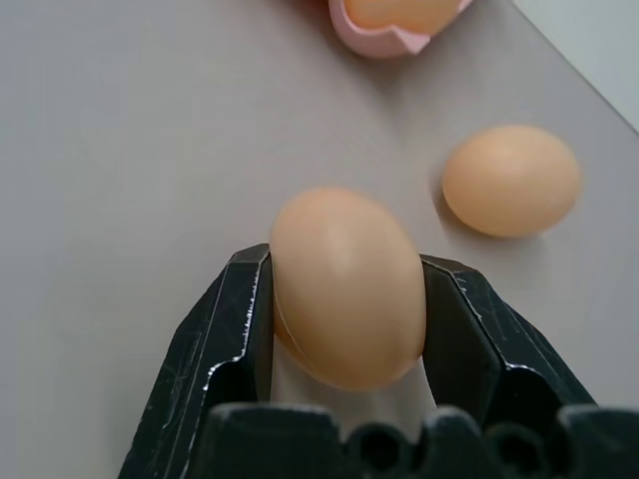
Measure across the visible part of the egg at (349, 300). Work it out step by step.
True size ~ 4.7 cm
Edge pixels: (343, 189), (354, 389)
Size in pixels = sqrt((354 - 343)**2 + (389 - 189)**2) = 200 px
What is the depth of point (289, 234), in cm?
9.0
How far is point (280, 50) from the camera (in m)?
0.150
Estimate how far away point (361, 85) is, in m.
0.157
